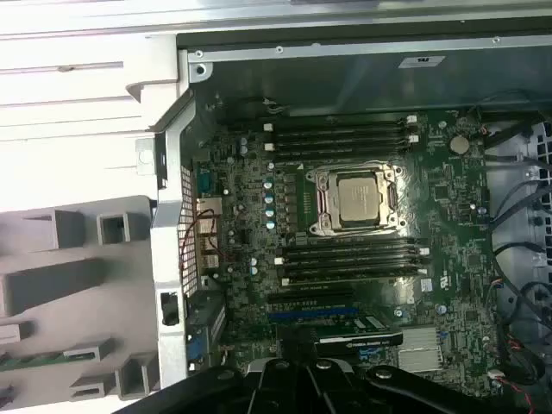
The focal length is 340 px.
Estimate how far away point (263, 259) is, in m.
0.354
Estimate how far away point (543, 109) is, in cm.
35.4
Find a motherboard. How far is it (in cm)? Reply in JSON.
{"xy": [341, 232], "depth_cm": 35.5}
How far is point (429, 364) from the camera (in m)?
0.345
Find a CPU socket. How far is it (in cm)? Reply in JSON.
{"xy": [357, 197], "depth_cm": 35.2}
